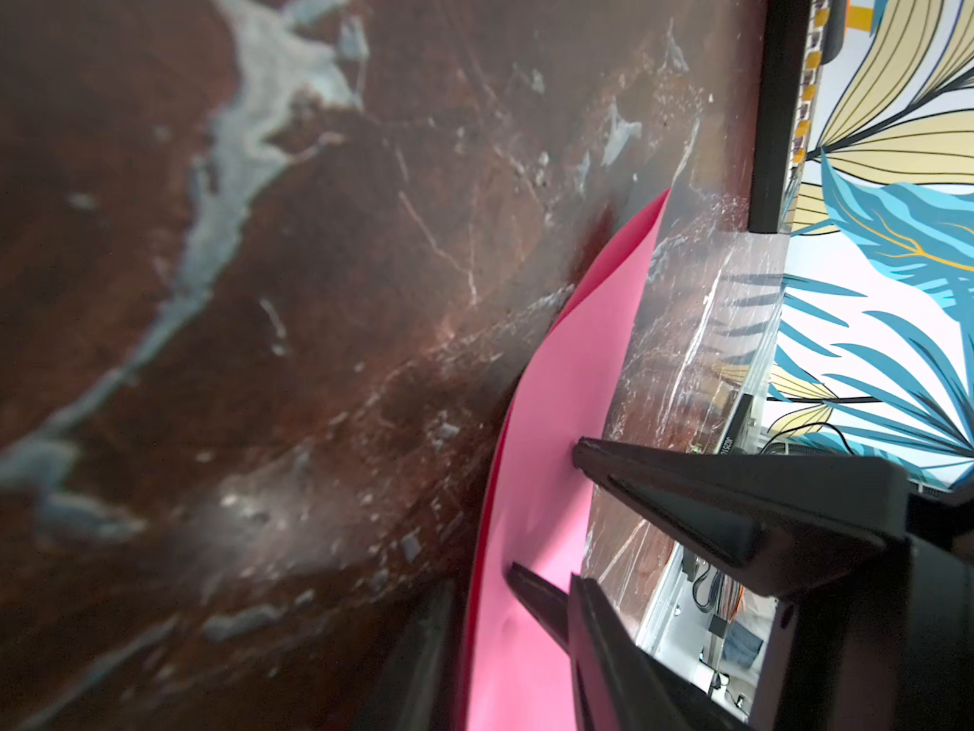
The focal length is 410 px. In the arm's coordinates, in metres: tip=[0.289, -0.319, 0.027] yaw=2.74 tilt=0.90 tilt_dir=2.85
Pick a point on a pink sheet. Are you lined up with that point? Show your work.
Pink sheet: pixel (517, 677)
Spot straight below the gripper: (475, 570)
Gap right in the image ≈ 0.012 m
Gap up in the image ≈ -0.049 m
Image right, in the arm's axes = (cos(yaw), sin(yaw)) = (cos(2.74), sin(2.74)) = (-0.920, 0.391)
Image up, in the arm's axes = (-sin(yaw), cos(yaw)) = (-0.391, -0.920)
Move = gap right × image right + gap up × image up = 0.012 × (-0.920, 0.391) + (-0.049) × (-0.391, -0.920) = (0.008, 0.050) m
Goal = tip + move = (0.289, -0.319) + (0.008, 0.050) = (0.297, -0.269) m
Length of the move = √(0.008² + 0.050²) = 0.051 m
Lined up (within 0.02 m)? 0.051 ≥ 0.02, so no
